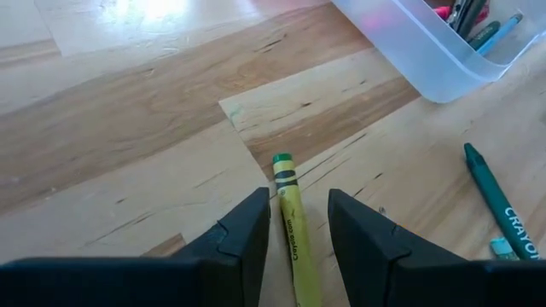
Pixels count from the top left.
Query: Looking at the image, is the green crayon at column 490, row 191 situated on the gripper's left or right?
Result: Right
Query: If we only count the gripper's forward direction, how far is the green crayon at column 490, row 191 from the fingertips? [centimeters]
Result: About 1.8 centimeters
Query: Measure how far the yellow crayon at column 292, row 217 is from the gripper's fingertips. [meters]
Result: About 0.011 meters
